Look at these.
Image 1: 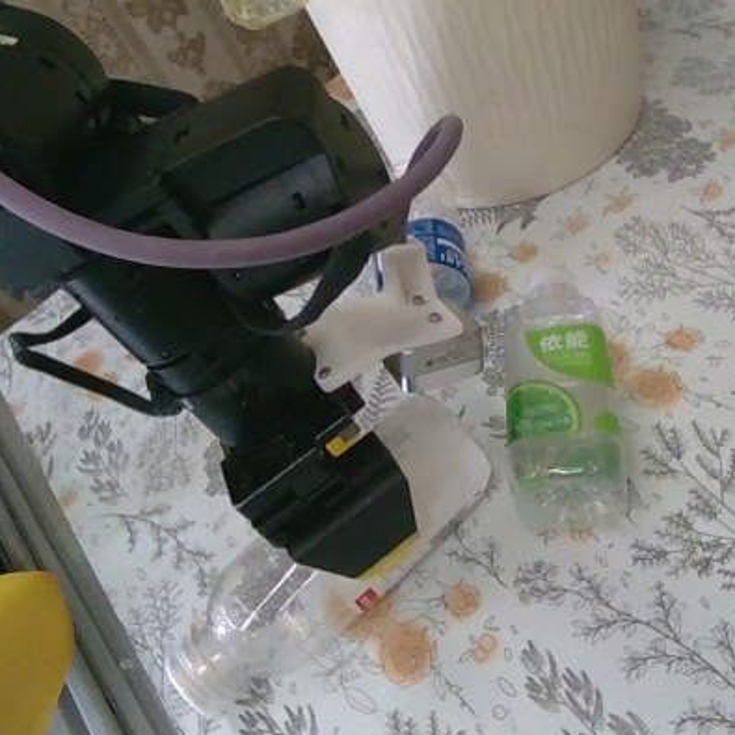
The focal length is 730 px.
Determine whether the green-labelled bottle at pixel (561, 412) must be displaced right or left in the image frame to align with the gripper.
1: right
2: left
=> 2
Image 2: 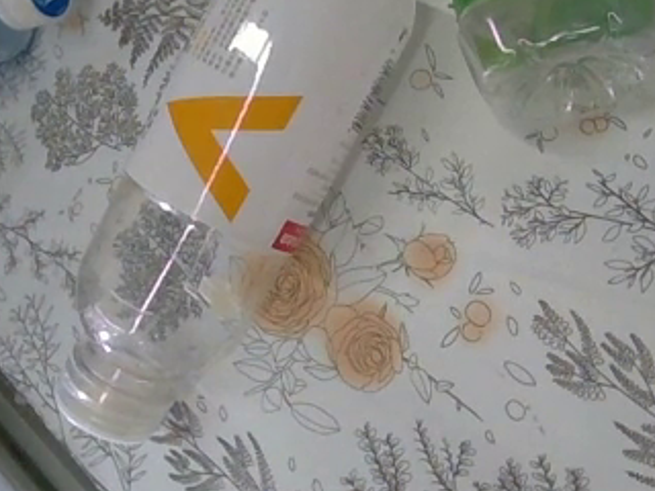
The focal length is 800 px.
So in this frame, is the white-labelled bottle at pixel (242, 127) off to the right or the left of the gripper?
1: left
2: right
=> 1
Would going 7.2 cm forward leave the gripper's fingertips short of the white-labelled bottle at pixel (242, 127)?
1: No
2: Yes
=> 2
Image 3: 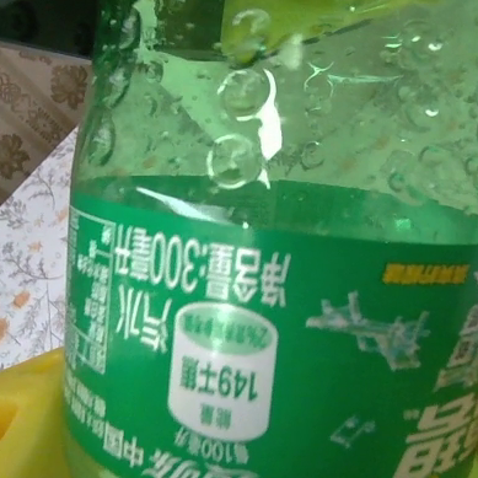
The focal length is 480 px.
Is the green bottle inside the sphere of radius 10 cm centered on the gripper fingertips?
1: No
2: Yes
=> 2
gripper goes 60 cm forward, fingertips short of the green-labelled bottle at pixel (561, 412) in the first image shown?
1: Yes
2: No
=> 2
